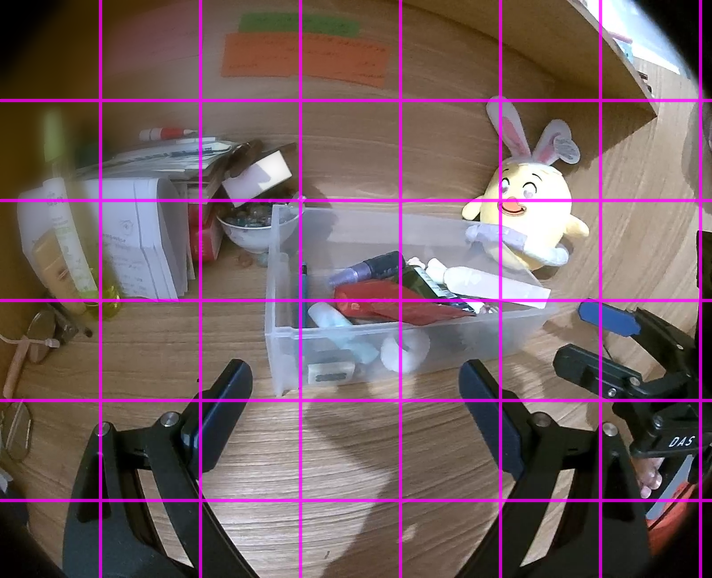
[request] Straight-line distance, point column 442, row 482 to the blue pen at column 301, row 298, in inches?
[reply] 8.0
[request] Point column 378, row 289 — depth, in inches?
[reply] 9.4
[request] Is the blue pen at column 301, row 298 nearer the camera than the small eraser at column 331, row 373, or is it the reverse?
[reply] small eraser
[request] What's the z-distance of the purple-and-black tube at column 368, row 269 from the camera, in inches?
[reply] 11.0
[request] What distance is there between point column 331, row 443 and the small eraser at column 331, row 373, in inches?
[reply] 2.0
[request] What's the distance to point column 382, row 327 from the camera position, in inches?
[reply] 6.4
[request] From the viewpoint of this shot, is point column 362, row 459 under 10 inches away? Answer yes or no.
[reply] Yes.
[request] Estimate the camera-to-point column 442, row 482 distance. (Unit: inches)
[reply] 6.0
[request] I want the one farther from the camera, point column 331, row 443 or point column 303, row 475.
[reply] point column 331, row 443
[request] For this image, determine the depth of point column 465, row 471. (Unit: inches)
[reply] 6.3
